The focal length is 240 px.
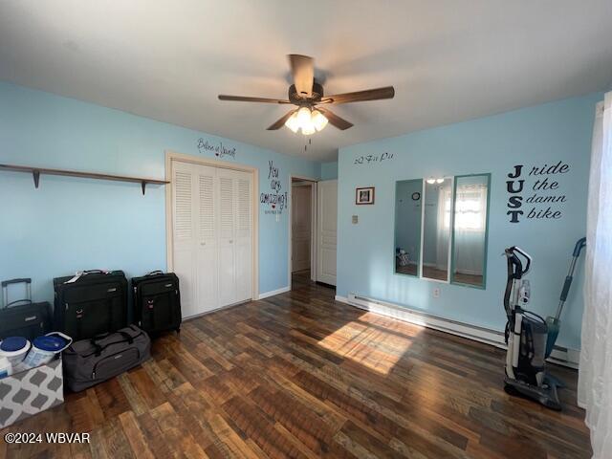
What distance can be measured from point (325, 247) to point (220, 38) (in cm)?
387

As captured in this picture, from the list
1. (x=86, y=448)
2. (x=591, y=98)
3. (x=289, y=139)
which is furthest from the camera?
(x=289, y=139)

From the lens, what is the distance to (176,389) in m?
1.94

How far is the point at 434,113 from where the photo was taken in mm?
2545

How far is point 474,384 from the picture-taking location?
6.63 ft

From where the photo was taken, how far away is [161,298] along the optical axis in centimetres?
270

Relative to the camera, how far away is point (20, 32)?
1443 millimetres

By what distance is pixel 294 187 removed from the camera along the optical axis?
19.2ft

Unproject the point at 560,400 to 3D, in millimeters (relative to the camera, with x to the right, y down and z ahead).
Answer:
(1951, 1307, 1873)

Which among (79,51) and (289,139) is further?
(289,139)

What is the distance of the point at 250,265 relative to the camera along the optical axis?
3.91 m

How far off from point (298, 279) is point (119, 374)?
351 cm

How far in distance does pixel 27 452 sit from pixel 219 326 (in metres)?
1.71

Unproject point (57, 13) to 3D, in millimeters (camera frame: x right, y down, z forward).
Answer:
(-1337, -1162, 1318)

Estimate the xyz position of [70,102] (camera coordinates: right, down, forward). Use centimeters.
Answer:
(-220, -118, 229)

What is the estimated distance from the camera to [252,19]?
4.43 feet

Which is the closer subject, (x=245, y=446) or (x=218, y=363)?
(x=245, y=446)

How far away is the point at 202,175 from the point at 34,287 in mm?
1947

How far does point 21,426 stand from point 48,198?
175cm

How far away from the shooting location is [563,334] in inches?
91.1

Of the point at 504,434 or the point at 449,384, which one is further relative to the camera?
the point at 449,384

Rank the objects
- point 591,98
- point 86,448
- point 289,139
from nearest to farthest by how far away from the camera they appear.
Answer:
point 86,448
point 591,98
point 289,139

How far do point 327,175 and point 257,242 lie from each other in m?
2.01
